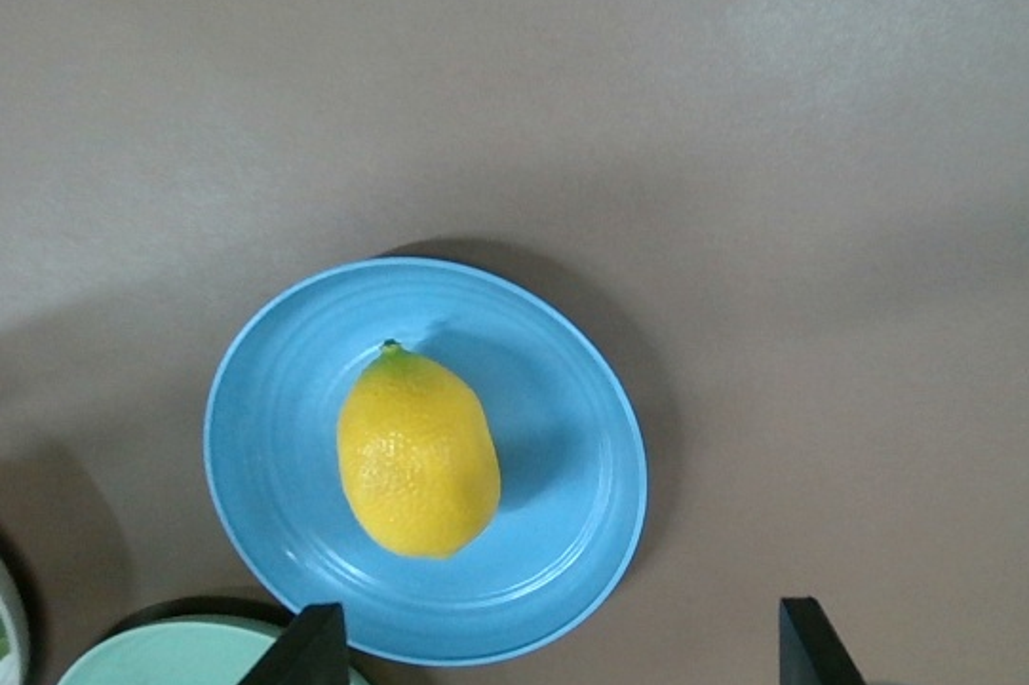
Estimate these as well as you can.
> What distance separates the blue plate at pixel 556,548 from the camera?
34.4 centimetres
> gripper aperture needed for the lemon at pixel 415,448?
7.2 centimetres
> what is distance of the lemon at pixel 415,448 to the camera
27.9 centimetres
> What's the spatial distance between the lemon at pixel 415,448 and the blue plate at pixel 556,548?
9.9 centimetres
